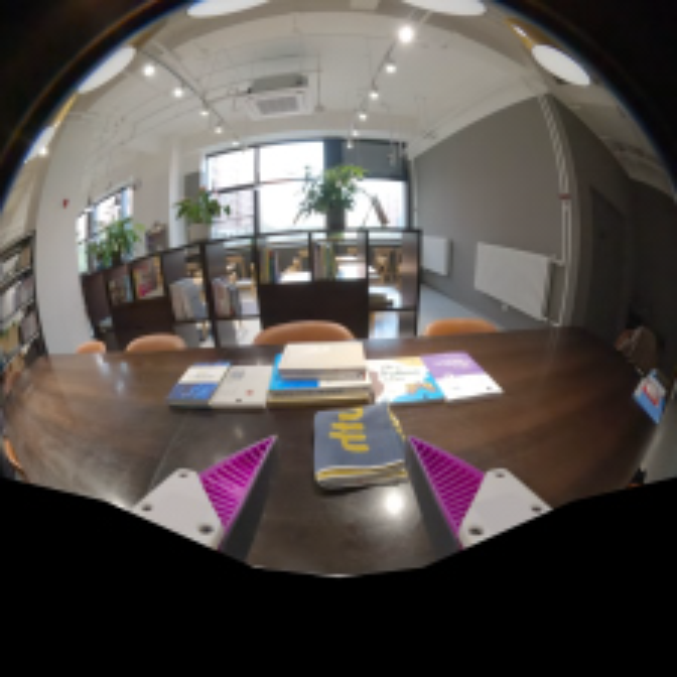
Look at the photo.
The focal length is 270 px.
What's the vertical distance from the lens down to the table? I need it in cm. The camera is at 41.8 cm.
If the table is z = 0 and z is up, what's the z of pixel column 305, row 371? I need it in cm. Its height is 7.8 cm.
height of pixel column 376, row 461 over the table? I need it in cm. It's 3.4 cm up.
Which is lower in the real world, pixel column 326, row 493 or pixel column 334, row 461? It's pixel column 326, row 493.
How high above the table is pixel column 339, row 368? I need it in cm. Its height is 8.4 cm.
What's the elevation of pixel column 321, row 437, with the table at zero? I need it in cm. Its height is 4.3 cm.
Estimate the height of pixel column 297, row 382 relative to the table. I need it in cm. It's 5.6 cm up.
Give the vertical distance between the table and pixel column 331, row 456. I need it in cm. It's 4.0 cm up.
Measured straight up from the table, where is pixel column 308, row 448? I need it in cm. It's 0.0 cm up.
